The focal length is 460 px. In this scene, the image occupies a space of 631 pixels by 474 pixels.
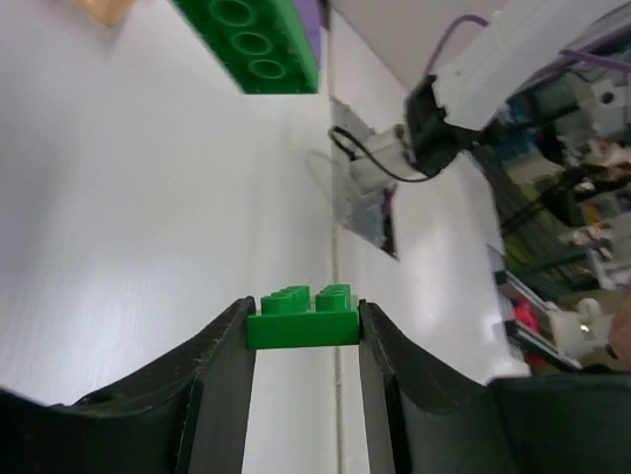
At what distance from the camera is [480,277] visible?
0.857 m

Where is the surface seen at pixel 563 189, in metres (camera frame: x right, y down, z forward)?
(1.672, -0.320, 3.052)

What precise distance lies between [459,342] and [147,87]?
1.779ft

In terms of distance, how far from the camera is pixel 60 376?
259mm

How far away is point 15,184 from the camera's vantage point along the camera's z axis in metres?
0.278

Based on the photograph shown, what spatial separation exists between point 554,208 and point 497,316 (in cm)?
262.8

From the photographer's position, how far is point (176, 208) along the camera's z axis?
36.5 centimetres

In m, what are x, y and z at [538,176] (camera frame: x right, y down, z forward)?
(2.139, -0.577, 4.350)

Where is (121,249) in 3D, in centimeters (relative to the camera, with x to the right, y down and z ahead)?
(-13.3, 0.9, 31.7)

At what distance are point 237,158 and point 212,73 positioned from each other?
0.301ft

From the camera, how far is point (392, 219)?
0.647m

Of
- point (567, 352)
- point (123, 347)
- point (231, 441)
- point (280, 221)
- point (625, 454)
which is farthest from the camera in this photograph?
point (567, 352)

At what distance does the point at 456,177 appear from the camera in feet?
3.098

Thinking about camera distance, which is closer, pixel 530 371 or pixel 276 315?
pixel 276 315

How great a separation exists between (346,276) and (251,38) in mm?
390

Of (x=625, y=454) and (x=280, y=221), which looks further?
(x=280, y=221)

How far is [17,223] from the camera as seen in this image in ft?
0.890

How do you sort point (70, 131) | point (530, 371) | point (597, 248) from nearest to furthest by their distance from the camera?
point (70, 131) → point (530, 371) → point (597, 248)

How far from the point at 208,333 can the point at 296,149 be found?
16.97 inches

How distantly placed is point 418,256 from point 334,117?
0.231 metres

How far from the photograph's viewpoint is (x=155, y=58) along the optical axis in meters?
0.405

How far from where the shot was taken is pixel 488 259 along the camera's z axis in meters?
0.931

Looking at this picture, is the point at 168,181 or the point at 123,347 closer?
the point at 123,347
